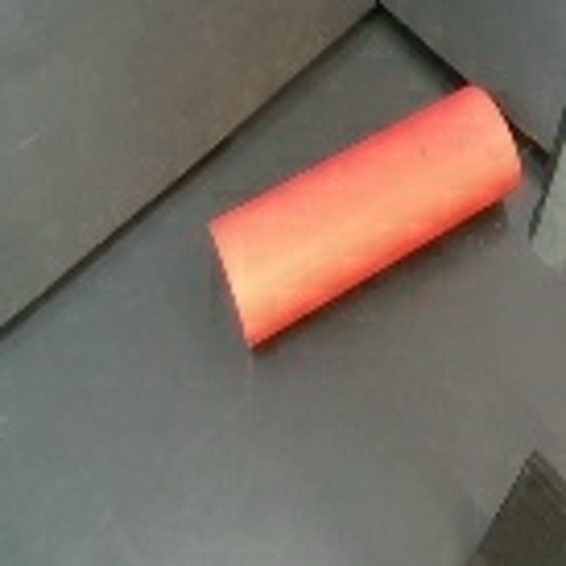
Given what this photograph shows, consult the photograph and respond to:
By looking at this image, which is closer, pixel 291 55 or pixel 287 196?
pixel 287 196

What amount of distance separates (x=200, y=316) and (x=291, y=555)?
0.324 ft

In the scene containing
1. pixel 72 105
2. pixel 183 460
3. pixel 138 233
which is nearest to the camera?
pixel 183 460

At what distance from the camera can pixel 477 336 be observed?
1.013ft

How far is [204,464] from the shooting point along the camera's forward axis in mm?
299

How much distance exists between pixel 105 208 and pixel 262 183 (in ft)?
0.267

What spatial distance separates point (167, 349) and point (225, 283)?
3.7 cm

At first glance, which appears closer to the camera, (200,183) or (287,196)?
(287,196)

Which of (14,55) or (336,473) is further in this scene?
(14,55)

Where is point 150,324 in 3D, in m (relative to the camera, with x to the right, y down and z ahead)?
(-0.064, 0.014, 0.331)

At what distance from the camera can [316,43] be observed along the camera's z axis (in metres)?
0.381

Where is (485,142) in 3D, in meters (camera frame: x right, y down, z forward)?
(0.101, -0.052, 0.311)

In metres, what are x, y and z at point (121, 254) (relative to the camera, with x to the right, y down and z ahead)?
(-0.083, -0.012, 0.349)

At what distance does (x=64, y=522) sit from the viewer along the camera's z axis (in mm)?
296

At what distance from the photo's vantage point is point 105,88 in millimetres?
335

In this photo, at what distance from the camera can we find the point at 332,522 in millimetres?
283

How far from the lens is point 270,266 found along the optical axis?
294mm

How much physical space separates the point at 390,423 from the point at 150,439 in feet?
0.355

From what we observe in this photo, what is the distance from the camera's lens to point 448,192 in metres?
0.307

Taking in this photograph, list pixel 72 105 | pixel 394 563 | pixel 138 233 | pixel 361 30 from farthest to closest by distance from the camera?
pixel 361 30 > pixel 138 233 > pixel 72 105 > pixel 394 563

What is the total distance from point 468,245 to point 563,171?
21.4cm

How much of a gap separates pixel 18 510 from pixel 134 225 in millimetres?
115

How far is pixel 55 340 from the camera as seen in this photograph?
0.332 metres
